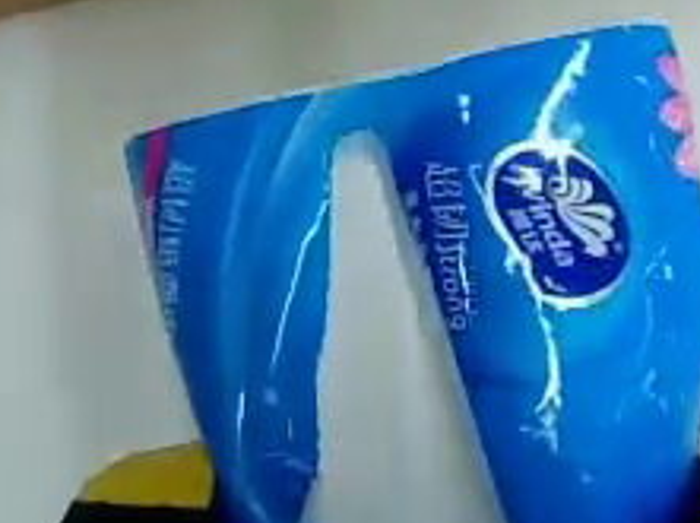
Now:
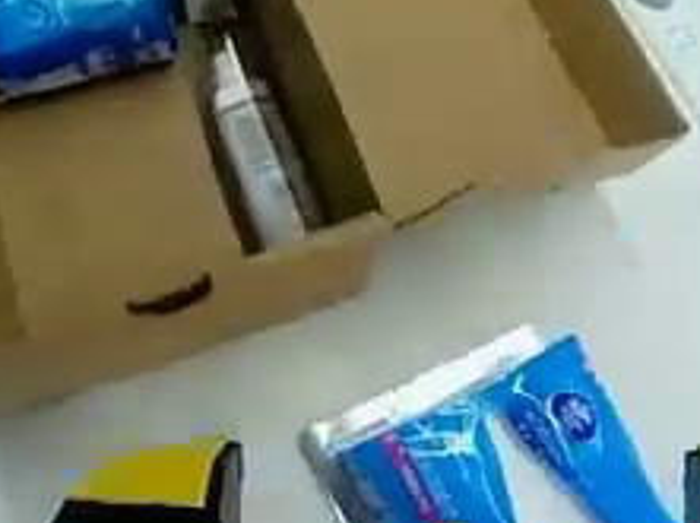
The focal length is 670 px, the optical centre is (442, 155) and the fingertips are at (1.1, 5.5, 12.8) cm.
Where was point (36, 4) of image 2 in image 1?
out of view
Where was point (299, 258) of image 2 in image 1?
out of view
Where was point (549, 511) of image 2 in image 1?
[393, 414]
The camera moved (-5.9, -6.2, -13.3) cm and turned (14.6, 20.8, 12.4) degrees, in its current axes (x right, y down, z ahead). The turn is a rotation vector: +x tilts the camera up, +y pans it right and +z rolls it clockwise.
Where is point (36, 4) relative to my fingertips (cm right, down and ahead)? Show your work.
Same point in image 1: out of view, so can't triangulate
Depth by eye ≈ 25.5 cm
Right of the camera ≈ -18.3 cm
Down from the camera ≈ -6.8 cm
Offset = (right, down, depth) - fingertips = (-18.3, -6.8, 25.5) - (1.1, 5.5, 12.8) = (-19.4, -12.3, 12.7) cm
Is that point where the fingertips would close? no
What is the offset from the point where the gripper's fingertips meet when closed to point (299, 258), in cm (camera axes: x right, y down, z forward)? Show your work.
Same point in image 1: out of view, so can't triangulate
Depth by eye ≈ 20.4 cm
Right of the camera ≈ -4.5 cm
Down from the camera ≈ 3.2 cm
Offset = (right, down, depth) - fingertips = (-4.5, 3.2, 20.4) - (1.1, 5.5, 12.8) = (-5.6, -2.3, 7.6) cm
Is that point where the fingertips would close? no
